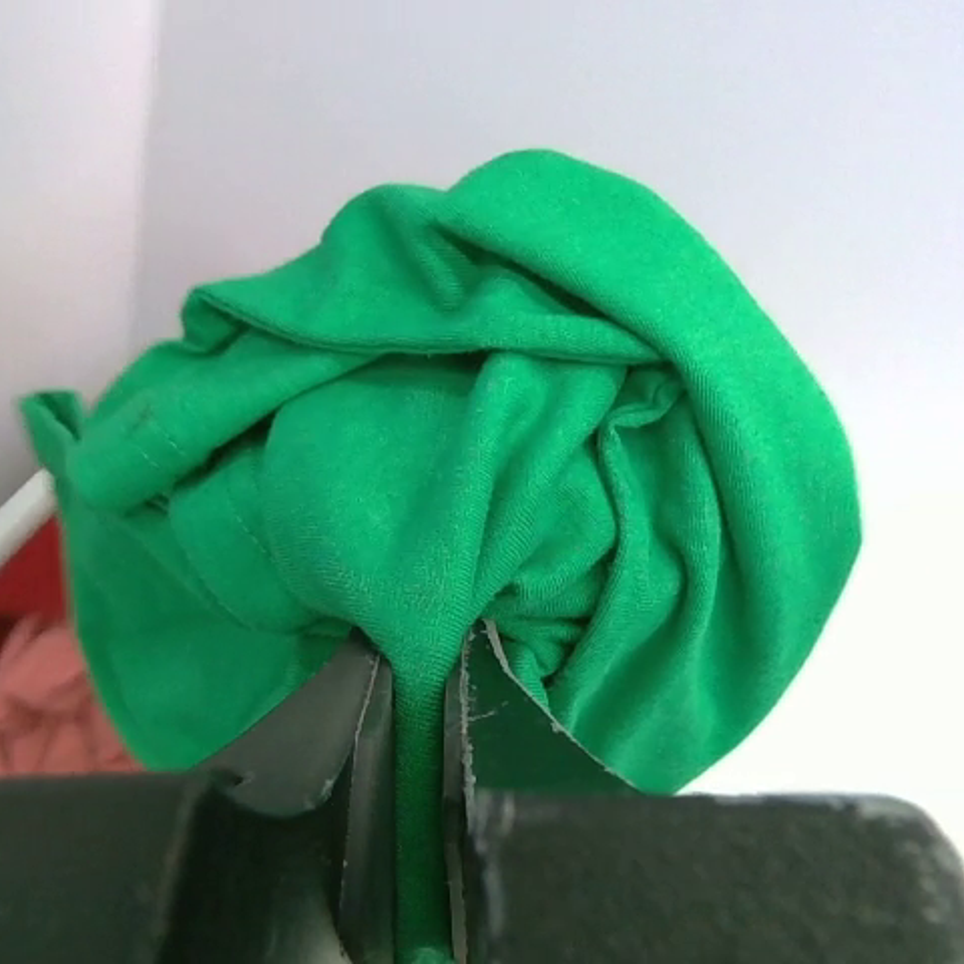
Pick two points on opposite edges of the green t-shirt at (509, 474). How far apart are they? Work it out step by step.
Actual size: about 14.2 cm
Edges: (137, 756), (748, 295)
Apparent size = sqrt((748 - 137)^2 + (756 - 295)^2) = 765 px
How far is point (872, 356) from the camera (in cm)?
30.1
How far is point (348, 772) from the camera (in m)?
0.072
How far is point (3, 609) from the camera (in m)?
0.371
